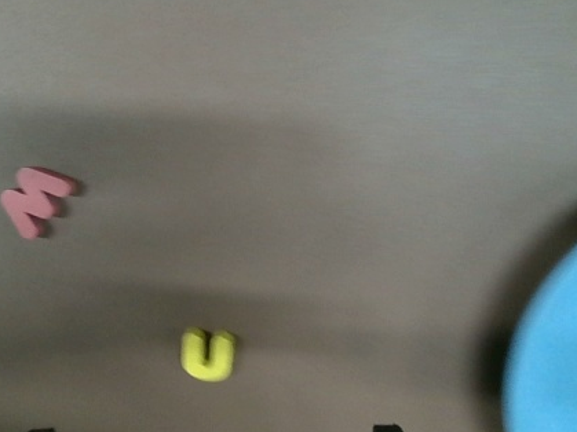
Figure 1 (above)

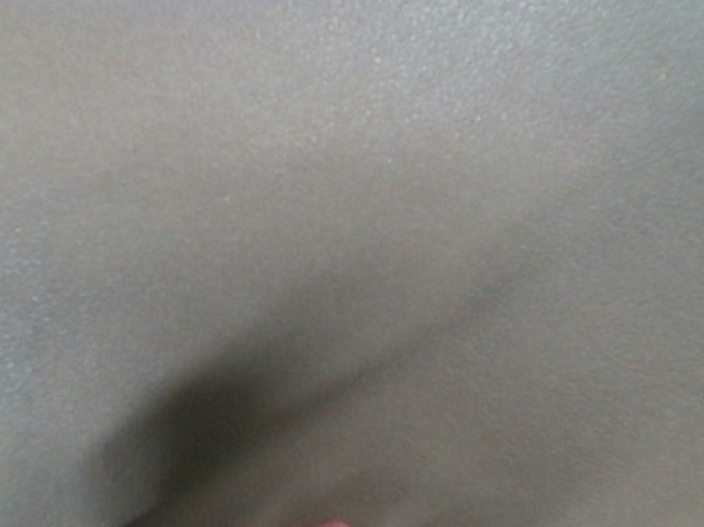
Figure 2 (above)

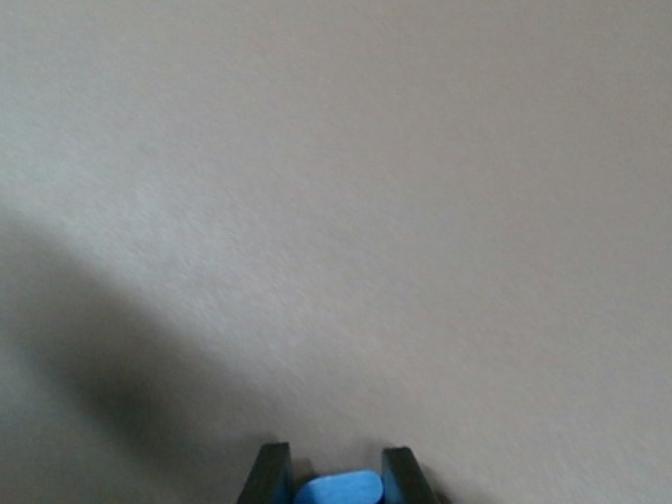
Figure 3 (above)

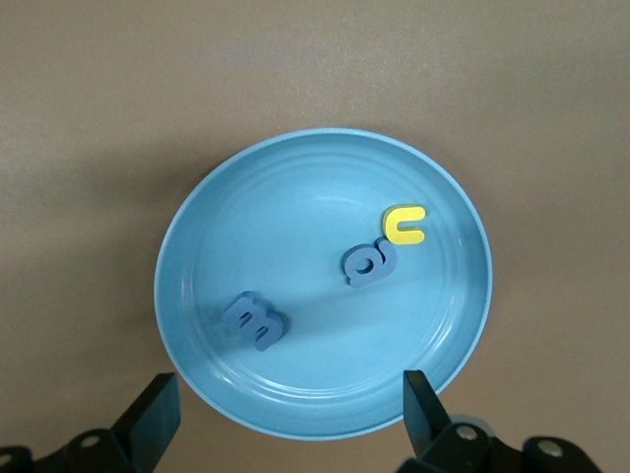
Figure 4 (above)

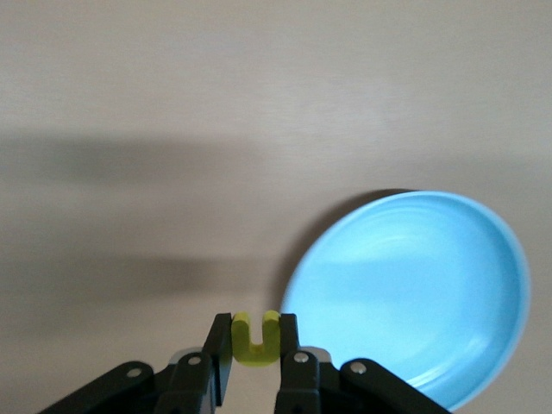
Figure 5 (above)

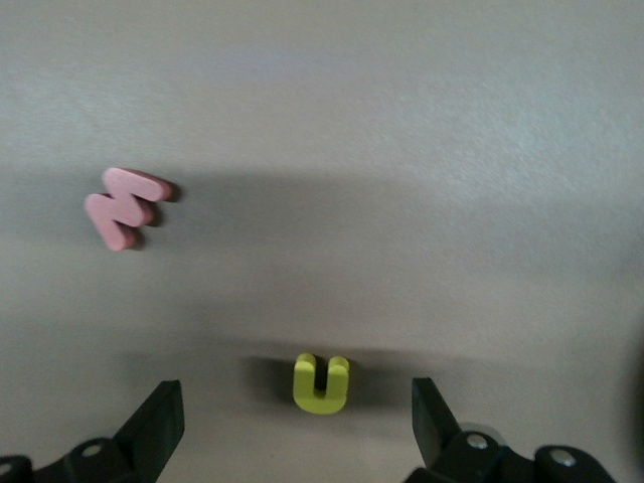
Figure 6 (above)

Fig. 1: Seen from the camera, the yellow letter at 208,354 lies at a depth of 0.26 m.
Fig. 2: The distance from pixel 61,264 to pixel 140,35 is 0.04 m.
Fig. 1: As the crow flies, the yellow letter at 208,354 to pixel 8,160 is 0.14 m.
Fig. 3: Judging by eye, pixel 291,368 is 0.17 m from the camera.
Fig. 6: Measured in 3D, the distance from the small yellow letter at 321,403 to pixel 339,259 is 0.06 m.
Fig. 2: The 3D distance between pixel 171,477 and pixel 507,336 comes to 0.07 m.
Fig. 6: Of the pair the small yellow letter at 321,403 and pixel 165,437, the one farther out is the small yellow letter at 321,403.
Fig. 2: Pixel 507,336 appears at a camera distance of 0.14 m.
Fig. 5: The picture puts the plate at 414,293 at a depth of 0.27 m.
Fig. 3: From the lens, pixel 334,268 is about 0.18 m away.
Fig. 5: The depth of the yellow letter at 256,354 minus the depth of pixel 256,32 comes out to -0.07 m.
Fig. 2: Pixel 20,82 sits 0.13 m from the camera.
